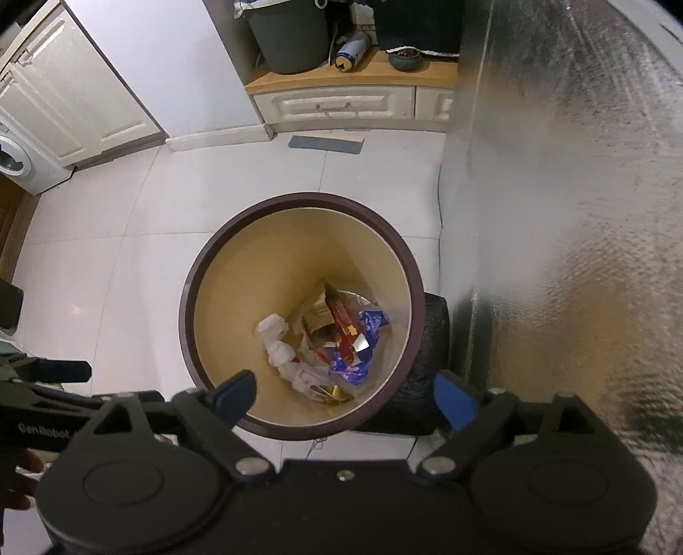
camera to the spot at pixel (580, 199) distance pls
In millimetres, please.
138 millimetres
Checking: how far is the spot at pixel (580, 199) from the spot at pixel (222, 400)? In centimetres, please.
20 centimetres
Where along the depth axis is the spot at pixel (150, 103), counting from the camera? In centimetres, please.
81 centimetres
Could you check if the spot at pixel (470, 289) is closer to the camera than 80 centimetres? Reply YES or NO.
YES
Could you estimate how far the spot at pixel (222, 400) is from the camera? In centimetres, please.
10 centimetres
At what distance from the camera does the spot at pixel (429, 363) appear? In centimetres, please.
52 centimetres
